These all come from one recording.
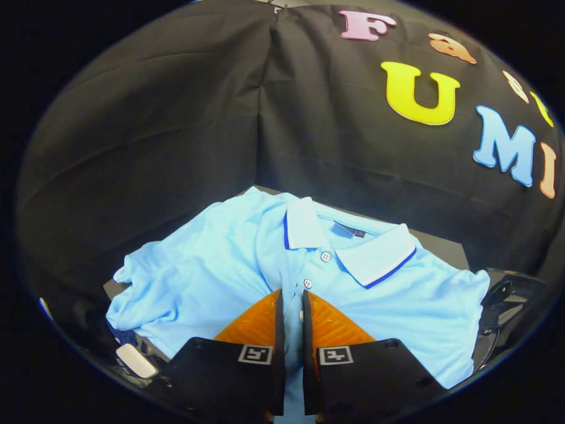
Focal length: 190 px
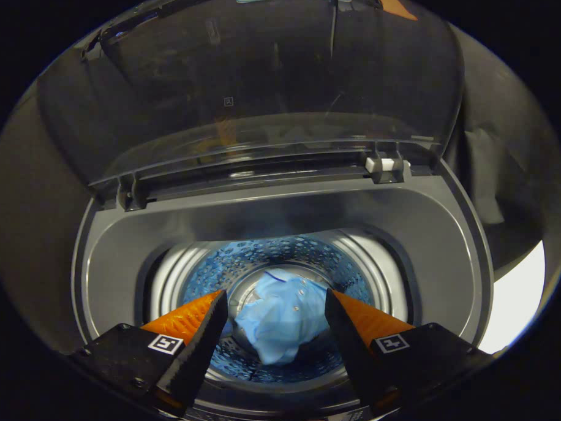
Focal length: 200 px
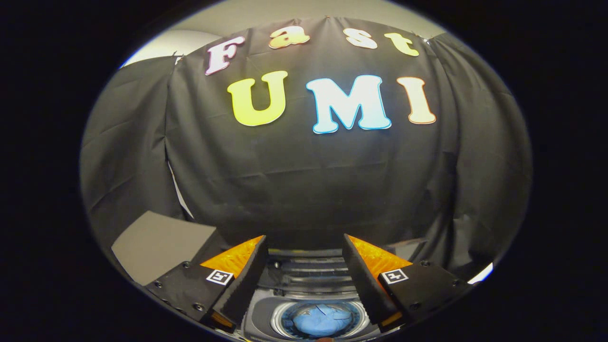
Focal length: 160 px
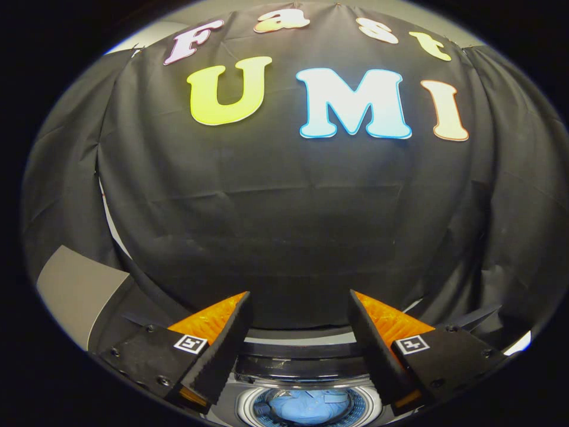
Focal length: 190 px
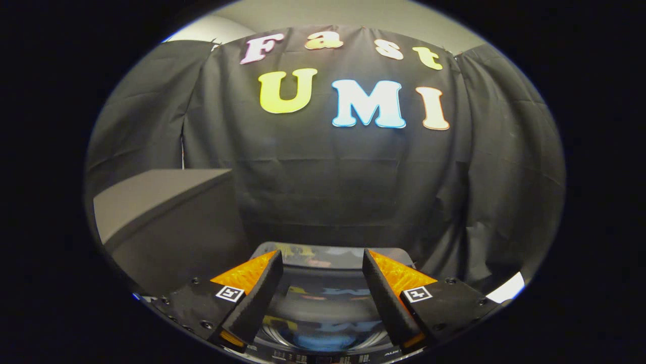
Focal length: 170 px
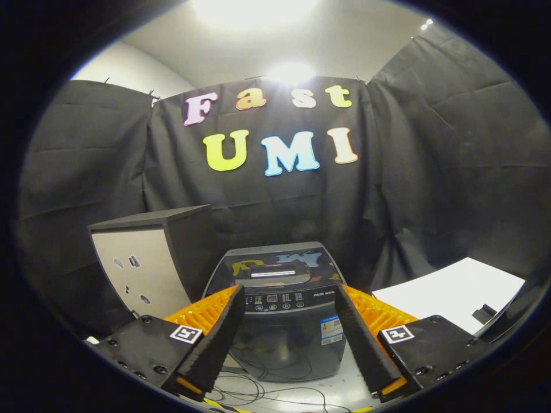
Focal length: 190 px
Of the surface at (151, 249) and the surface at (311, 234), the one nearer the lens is the surface at (151, 249).
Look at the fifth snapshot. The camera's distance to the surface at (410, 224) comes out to 0.82 m.
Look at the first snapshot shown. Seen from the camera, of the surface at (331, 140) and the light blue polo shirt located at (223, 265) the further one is the surface at (331, 140).
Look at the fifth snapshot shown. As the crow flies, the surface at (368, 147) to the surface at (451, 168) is 0.49 m.
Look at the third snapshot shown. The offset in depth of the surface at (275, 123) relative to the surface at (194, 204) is -0.10 m.
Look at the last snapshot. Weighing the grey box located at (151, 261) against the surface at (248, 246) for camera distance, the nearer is the grey box located at (151, 261).
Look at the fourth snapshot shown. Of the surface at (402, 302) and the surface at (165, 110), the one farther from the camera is the surface at (402, 302).
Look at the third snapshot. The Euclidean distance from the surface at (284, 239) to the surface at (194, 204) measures 0.62 m.
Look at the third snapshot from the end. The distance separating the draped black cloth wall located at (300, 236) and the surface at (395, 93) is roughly 0.65 m.
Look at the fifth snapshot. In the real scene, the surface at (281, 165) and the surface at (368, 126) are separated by 0.47 m, point to point.
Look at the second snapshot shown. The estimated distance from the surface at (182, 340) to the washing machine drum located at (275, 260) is 0.14 m.
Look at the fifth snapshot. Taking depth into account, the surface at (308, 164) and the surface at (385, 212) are 0.48 m apart.
